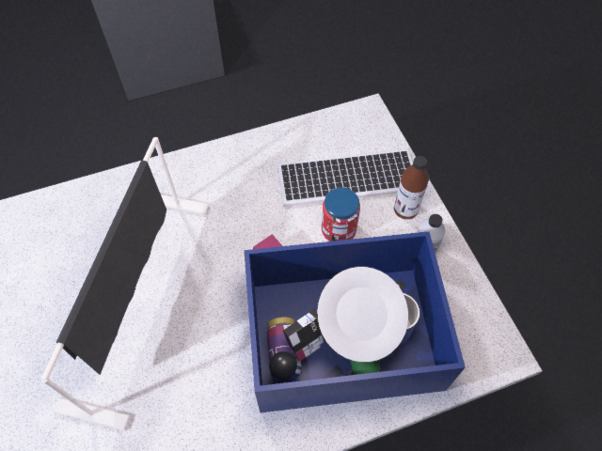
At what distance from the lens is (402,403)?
1.223 meters

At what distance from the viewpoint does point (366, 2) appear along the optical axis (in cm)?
303.5

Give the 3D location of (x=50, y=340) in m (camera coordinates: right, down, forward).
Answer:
(-0.562, 0.259, 1.292)

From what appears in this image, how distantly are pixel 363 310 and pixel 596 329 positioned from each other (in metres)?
1.341

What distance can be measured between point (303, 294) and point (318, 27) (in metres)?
1.975

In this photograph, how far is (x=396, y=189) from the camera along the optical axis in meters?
1.485

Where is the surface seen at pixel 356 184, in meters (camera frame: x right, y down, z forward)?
(0.145, -0.106, 1.488)

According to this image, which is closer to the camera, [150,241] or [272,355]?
[272,355]

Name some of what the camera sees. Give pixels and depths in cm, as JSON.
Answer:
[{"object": "box", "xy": [305, 335], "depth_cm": 117.3}, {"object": "ball", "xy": [282, 365], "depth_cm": 113.7}]

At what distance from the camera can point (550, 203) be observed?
2.396 meters

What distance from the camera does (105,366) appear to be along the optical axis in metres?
1.262

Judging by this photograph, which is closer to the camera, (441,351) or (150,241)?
(441,351)

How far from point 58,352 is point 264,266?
1.489 feet

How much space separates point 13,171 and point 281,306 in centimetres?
170.3

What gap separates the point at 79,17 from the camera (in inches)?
117.02

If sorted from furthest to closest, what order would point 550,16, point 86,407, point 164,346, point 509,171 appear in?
point 550,16, point 509,171, point 164,346, point 86,407

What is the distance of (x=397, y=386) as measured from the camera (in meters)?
1.155

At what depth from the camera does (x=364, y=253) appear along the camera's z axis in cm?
127.2
